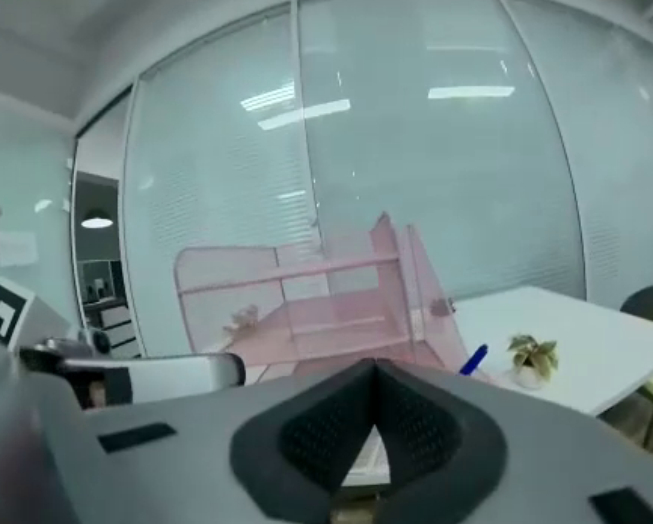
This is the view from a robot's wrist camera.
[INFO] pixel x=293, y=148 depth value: 0.843 metres.
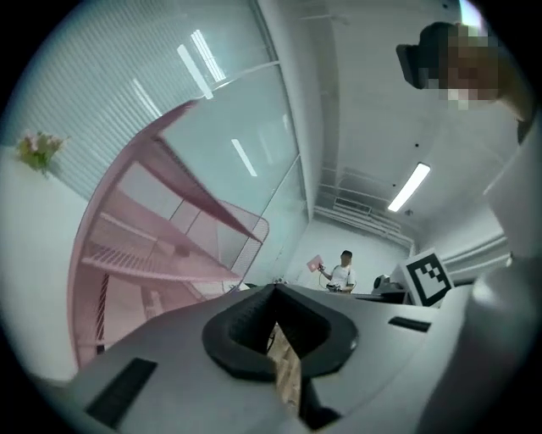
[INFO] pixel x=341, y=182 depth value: 2.840 metres.
